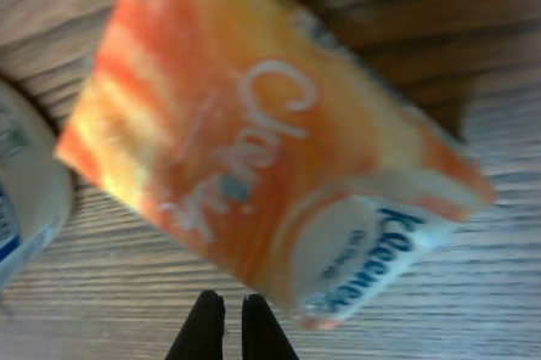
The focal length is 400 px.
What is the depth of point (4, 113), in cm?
10.5
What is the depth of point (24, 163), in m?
0.104
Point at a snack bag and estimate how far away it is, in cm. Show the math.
Location: (240, 133)
Edge pixels: (106, 30), (422, 253)
Size in pixels = √((422 - 106)² + (253 - 30)²) = 387 px
Physical size ≈ 7.1 cm
Distance from the camera = focal length × physical size / size in pixels = 400 × 7.1 / 387 = 7.3 cm
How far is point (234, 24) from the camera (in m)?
0.066
